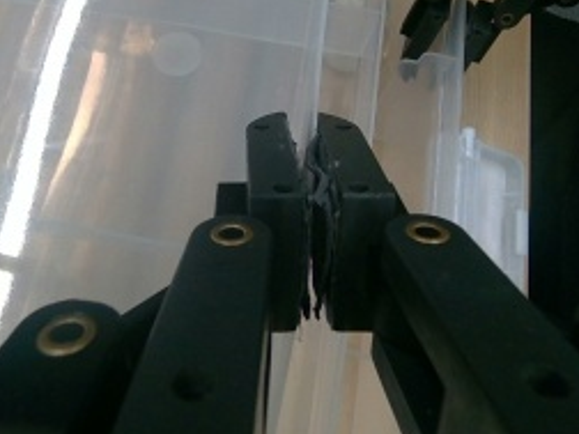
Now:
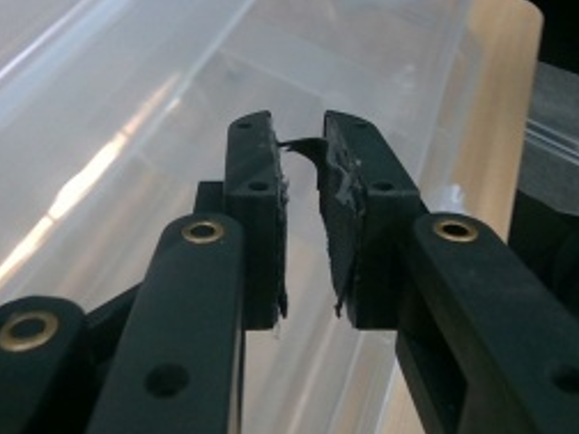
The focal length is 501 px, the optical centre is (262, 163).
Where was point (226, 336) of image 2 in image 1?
on the gripper
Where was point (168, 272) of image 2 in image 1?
on the gripper
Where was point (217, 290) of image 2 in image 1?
on the gripper
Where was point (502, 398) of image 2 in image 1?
on the gripper
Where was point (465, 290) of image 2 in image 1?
on the gripper
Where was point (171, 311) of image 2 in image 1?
on the gripper
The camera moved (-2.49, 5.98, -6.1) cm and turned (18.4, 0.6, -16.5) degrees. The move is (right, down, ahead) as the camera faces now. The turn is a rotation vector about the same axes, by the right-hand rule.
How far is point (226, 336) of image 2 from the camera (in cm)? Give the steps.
In image 1: it moves with the camera, so can't triangulate
Estimated depth ≈ 5.5 cm
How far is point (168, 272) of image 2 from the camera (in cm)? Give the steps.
In image 1: it moves with the camera, so can't triangulate
Estimated depth ≈ 6.6 cm
